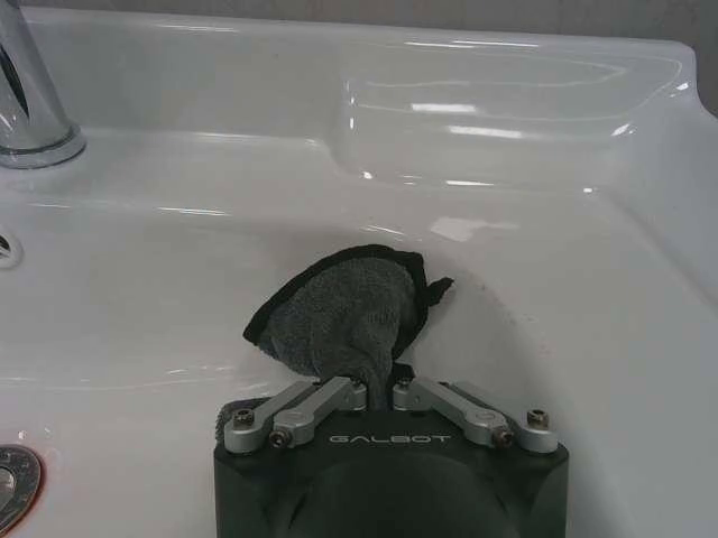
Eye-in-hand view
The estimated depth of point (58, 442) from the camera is 23.4 cm.
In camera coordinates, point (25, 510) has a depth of 20.8 cm.
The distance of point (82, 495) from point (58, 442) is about 3.6 cm.
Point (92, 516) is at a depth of 21.0 cm.
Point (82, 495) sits 21.6 cm from the camera.
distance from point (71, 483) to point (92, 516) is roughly 2.2 cm
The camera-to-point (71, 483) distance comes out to 22.0 cm.
